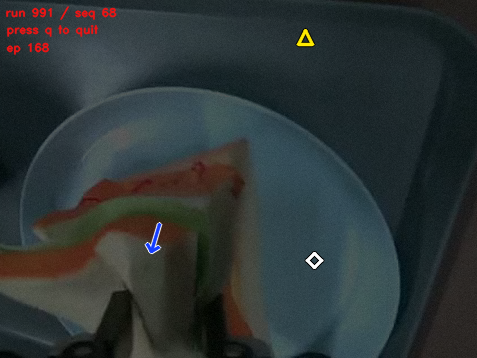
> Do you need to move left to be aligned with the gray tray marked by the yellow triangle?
no
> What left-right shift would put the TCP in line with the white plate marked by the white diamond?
64 mm right
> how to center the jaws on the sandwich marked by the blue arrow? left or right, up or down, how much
4 mm left / 30 mm up
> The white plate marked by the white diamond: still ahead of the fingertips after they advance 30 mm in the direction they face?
yes
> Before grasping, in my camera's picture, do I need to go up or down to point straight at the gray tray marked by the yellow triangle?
up
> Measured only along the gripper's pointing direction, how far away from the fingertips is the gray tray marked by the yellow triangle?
23 mm
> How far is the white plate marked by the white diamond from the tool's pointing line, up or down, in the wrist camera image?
5 mm up
